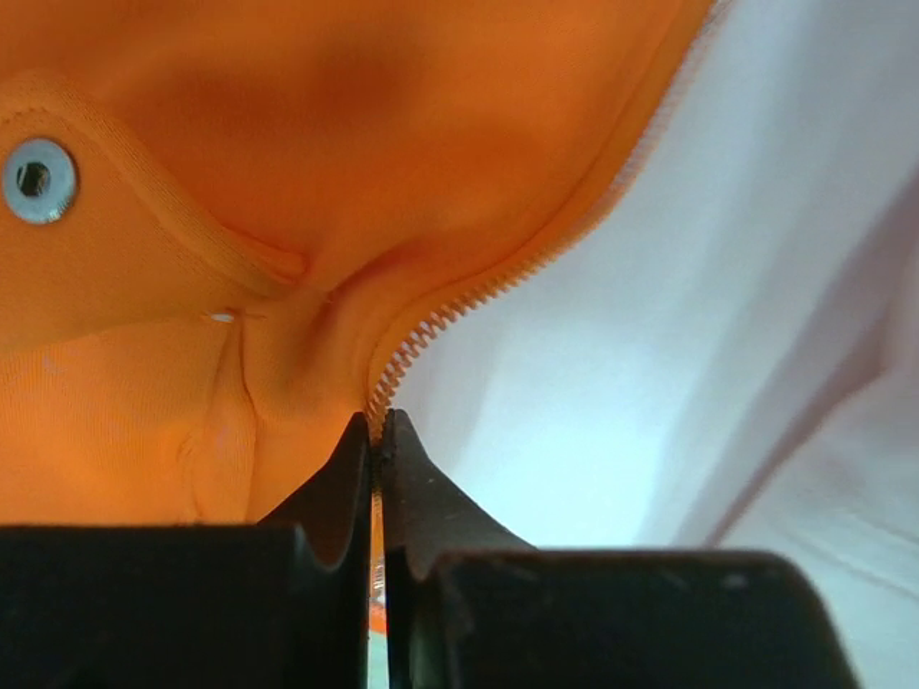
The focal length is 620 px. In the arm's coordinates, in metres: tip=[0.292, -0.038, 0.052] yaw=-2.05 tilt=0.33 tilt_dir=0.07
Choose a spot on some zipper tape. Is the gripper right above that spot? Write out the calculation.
Zipper tape: at (438, 323)
Going straight down, the gripper lands at: (405, 339)
Error right in the image: about 0.011 m
Error up in the image: about 0.025 m
Image right, in the arm's axes = (cos(yaw), sin(yaw)) = (cos(-2.05), sin(-2.05)) = (-0.461, -0.887)
Image up, in the arm's axes = (-sin(yaw), cos(yaw)) = (0.887, -0.461)
Move = error right * image right + error up * image up = 0.011 * (-0.461, -0.887) + 0.025 * (0.887, -0.461) = (0.017, -0.021) m
Target = tip + move = (0.292, -0.038) + (0.017, -0.021) = (0.309, -0.059) m
Distance to move = sqrt(0.017^2 + (-0.021)^2) = 0.027 m
Lined up (within 0.02 m)? 0.027 >= 0.02, so no
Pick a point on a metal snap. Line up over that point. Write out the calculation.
Metal snap: at (36, 178)
Going straight down, the gripper lands at: (405, 339)
Error right in the image: about -0.073 m
Error up in the image: about 0.056 m
Image right, in the arm's axes = (cos(yaw), sin(yaw)) = (cos(-2.05), sin(-2.05)) = (-0.461, -0.887)
Image up, in the arm's axes = (-sin(yaw), cos(yaw)) = (0.887, -0.461)
Move = error right * image right + error up * image up = -0.073 * (-0.461, -0.887) + 0.056 * (0.887, -0.461) = (0.083, 0.039) m
Target = tip + move = (0.292, -0.038) + (0.083, 0.039) = (0.375, 0.001) m
Distance to move = sqrt(0.083^2 + 0.039^2) = 0.092 m
Lined up to begin with (within 0.02 m)? 0.092 >= 0.02, so no
